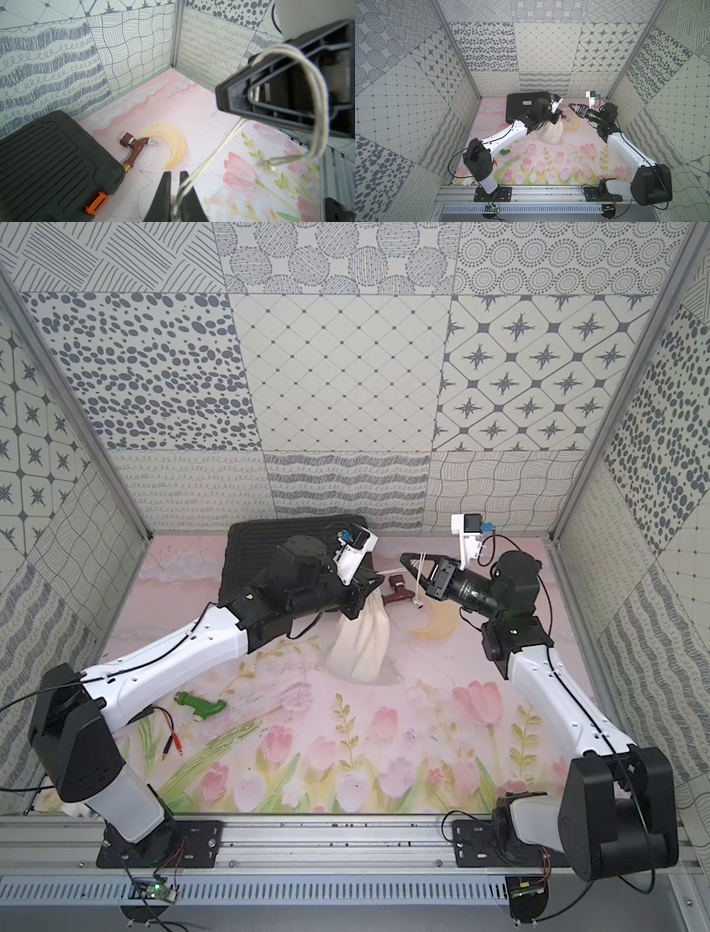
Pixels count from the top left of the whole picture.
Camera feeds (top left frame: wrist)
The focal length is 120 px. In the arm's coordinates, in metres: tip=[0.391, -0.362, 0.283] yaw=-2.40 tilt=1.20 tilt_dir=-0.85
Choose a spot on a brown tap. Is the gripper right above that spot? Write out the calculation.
Brown tap: at (134, 148)
Spot straight below the gripper: (168, 212)
Gap right in the picture ≈ -0.105 m
Gap up in the picture ≈ 0.140 m
Picture right, in the arm's axes = (cos(yaw), sin(yaw)) = (cos(-2.40), sin(-2.40)) = (-0.737, -0.675)
Picture up, in the arm's axes = (-sin(yaw), cos(yaw)) = (0.675, -0.737)
Move = gap right × picture right + gap up × picture up = -0.105 × (-0.737, -0.675) + 0.140 × (0.675, -0.737) = (0.172, -0.032) m
New position = tip + move = (0.391, -0.362) + (0.172, -0.032) = (0.563, -0.394) m
Length of the move = √(0.172² + (-0.032)²) = 0.175 m
Lined up (within 0.02 m)? 0.175 ≥ 0.02, so no
